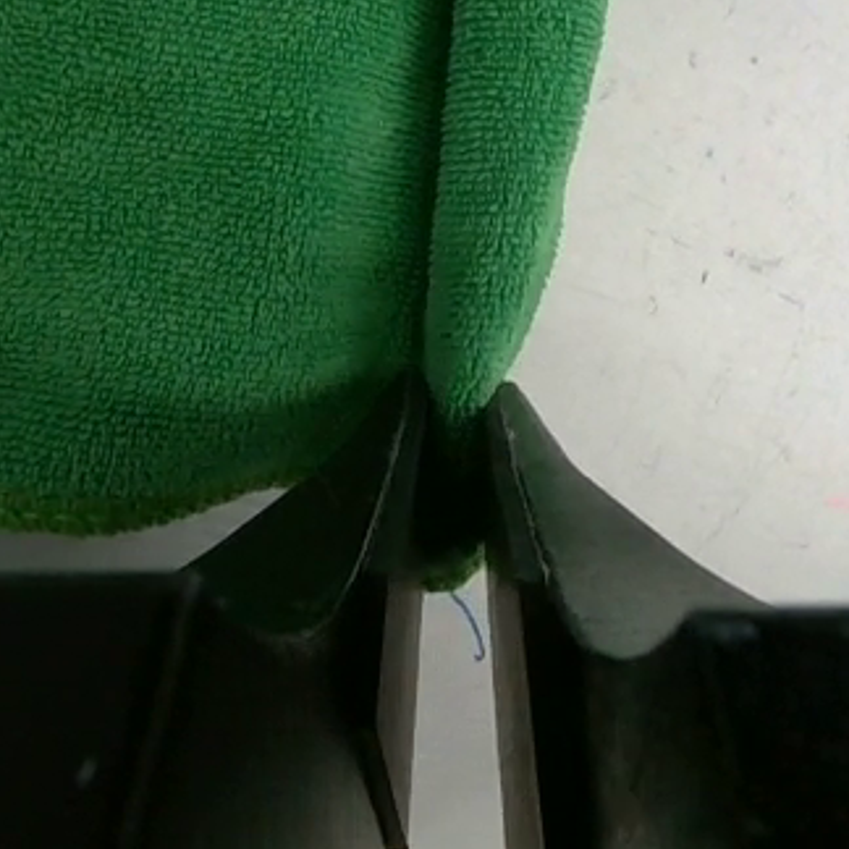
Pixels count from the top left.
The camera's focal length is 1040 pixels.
(1) Is the green towel at (x=106, y=11) leftward or rightward of the gripper?
Solution: left
(2) If the gripper moves 1 centimeter in the direction it points, is it still short of the green towel at (x=106, y=11), or not? Reply YES or NO.
Solution: YES.
